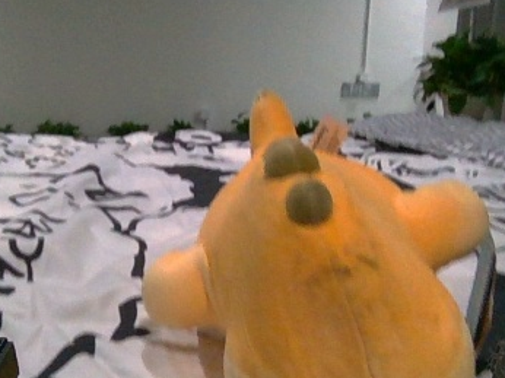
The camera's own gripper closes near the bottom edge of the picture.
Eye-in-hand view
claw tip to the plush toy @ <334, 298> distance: 10.8cm
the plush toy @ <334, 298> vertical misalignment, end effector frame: 5.2cm down
